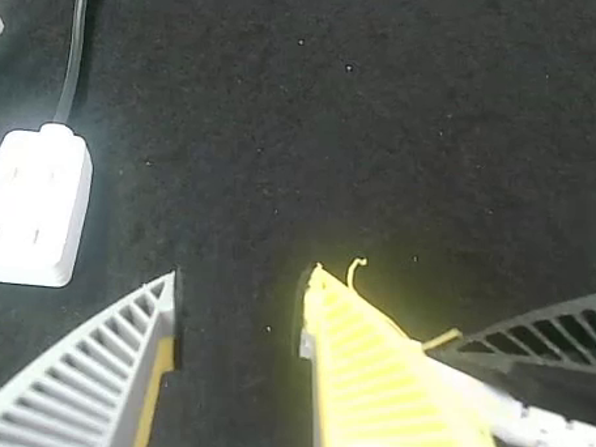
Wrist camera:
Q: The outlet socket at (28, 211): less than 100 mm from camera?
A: No
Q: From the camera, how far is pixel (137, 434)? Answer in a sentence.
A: Its depth is about 94 mm.
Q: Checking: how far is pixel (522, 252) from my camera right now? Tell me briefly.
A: 221 mm.
